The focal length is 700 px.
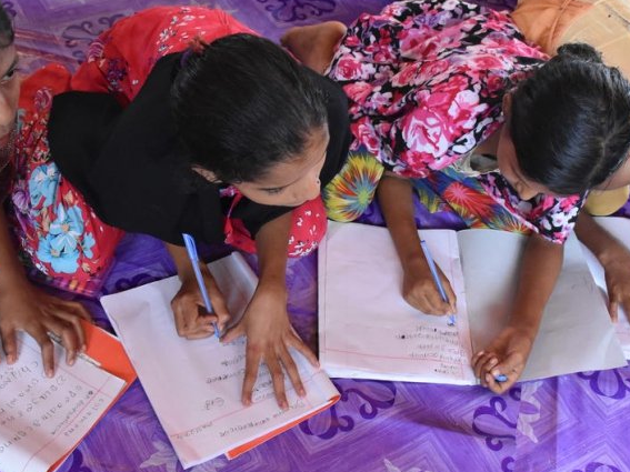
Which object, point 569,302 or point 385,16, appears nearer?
point 569,302

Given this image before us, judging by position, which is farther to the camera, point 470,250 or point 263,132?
point 470,250

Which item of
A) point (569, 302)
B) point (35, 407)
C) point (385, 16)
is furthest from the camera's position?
point (385, 16)

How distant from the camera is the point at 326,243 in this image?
4.15ft

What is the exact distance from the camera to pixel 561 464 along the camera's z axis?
108cm

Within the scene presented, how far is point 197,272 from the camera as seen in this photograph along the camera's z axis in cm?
106

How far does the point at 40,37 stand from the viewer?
1579mm

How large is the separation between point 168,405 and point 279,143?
0.46 m

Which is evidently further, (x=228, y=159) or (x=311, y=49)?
(x=311, y=49)

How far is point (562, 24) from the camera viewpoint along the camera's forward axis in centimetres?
140

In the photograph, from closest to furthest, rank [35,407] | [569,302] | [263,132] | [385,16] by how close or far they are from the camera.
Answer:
1. [263,132]
2. [35,407]
3. [569,302]
4. [385,16]

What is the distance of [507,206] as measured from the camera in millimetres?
1221

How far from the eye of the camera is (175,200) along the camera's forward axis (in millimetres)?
980

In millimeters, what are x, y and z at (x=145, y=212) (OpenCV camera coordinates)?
(-245, -34, 1002)

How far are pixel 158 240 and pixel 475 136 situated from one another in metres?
0.58

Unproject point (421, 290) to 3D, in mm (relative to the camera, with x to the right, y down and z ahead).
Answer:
(178, 91, 1166)

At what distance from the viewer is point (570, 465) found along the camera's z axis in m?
1.08

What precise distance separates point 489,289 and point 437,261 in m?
0.10

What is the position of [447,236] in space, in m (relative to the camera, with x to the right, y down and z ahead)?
(0.25, 0.00, 1.30)

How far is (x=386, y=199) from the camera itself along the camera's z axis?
131cm

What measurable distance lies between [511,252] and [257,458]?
59 centimetres

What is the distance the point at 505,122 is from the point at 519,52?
266 mm

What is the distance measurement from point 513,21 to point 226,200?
0.79 meters
